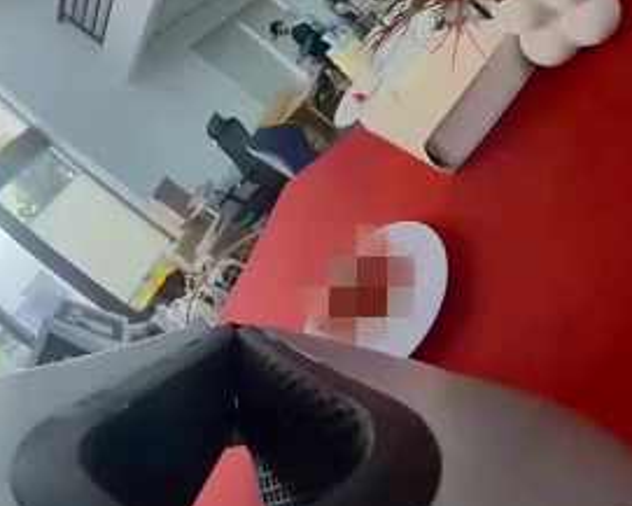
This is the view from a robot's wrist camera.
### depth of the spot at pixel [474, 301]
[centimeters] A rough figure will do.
23 cm

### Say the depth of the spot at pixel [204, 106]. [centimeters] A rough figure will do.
386 cm

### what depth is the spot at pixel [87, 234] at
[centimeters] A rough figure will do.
307 cm

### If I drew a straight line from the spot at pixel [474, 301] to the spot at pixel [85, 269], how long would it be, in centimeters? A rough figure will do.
362 cm

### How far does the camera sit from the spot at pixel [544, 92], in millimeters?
266 mm

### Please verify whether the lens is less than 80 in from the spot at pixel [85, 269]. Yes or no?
no

